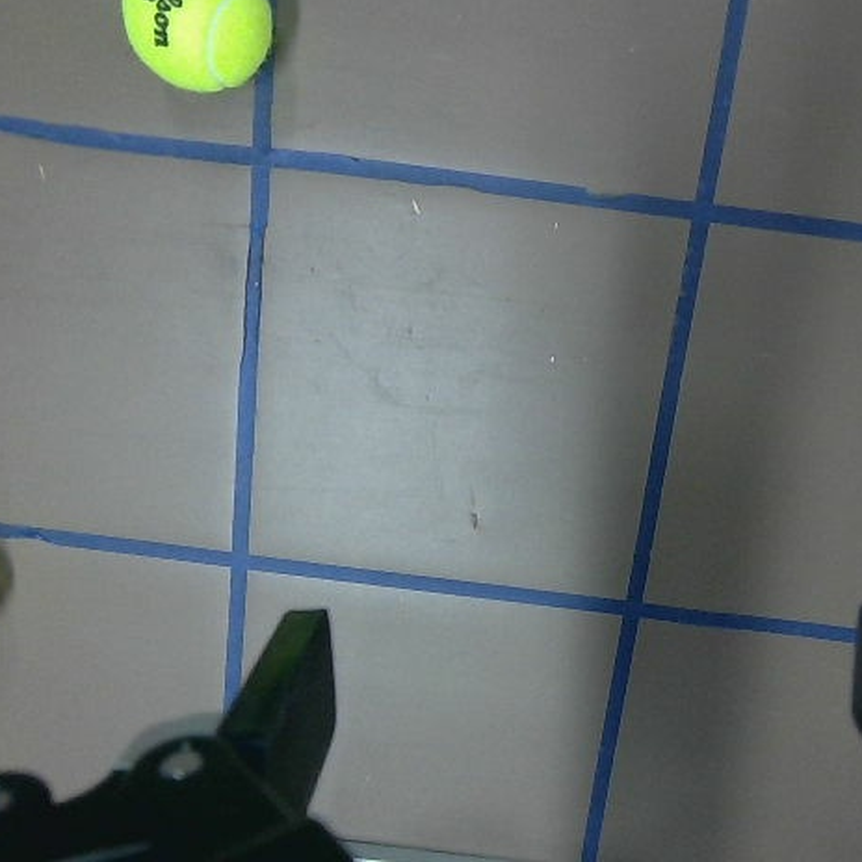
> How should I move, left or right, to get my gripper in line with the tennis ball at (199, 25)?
left
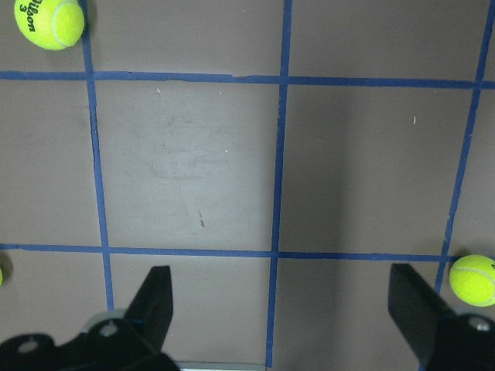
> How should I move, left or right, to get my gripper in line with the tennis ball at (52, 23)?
left
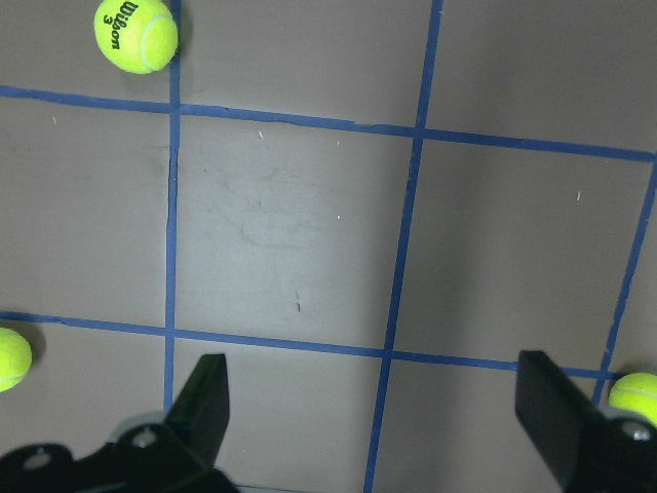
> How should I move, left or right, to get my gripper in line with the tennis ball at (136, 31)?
left
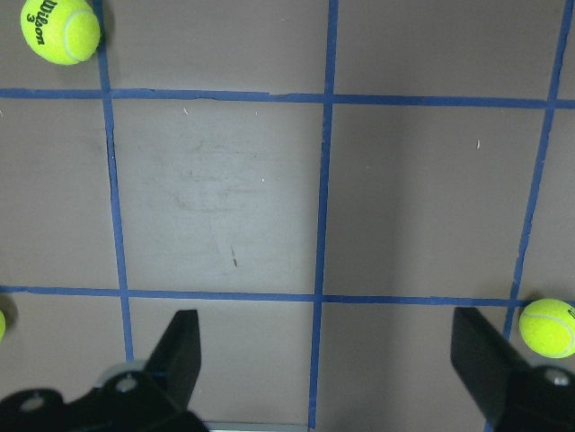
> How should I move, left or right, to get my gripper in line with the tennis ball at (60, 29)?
left
